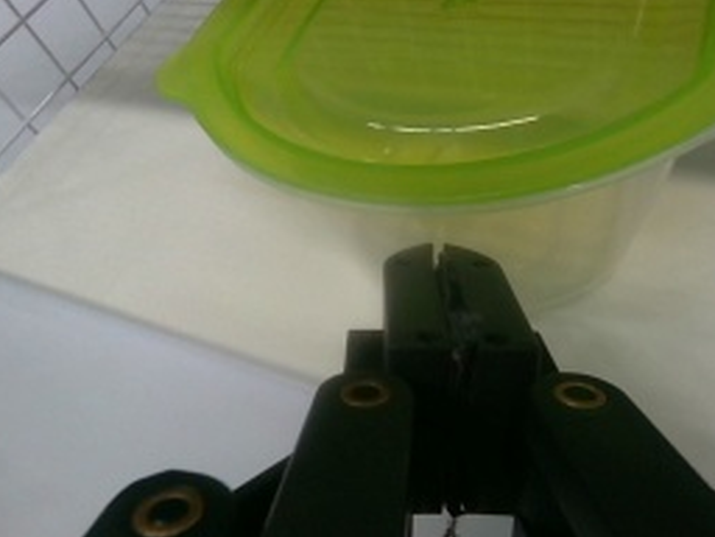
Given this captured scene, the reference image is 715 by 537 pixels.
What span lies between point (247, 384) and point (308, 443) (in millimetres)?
103

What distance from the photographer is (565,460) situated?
6.3cm

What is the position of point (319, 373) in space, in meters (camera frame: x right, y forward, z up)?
(-0.009, 0.145, -0.025)

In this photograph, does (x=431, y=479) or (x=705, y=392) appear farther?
(x=705, y=392)

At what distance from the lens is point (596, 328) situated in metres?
0.133

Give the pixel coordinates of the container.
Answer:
(509, 116)

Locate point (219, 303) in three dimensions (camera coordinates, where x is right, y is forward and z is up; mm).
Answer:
(-37, 165, -9)

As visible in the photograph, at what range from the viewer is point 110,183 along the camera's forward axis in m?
0.207

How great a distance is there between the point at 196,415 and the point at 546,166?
11.8 centimetres

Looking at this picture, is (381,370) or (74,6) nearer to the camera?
(381,370)

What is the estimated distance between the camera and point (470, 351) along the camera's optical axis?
0.259ft

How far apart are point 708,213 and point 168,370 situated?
0.147 meters

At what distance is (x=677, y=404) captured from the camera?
0.120 metres

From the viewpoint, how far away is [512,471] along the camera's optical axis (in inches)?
3.22

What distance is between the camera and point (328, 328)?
0.498 feet

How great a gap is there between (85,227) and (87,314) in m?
0.028

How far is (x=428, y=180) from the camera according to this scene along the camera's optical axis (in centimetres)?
8.8

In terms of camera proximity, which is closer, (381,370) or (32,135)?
(381,370)

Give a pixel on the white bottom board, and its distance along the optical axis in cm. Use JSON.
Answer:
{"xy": [135, 272], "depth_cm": 18.0}
